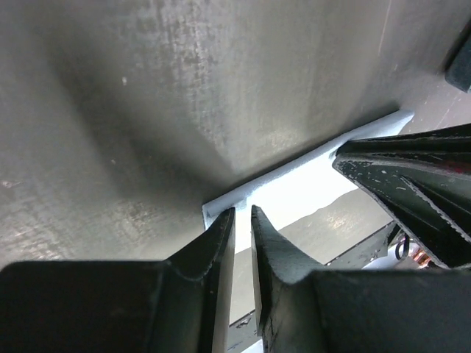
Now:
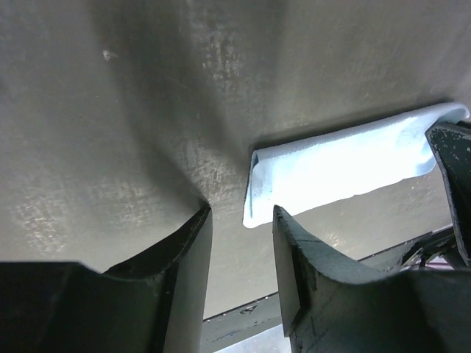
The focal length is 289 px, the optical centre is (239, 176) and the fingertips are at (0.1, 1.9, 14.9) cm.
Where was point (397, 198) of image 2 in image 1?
[361, 198]
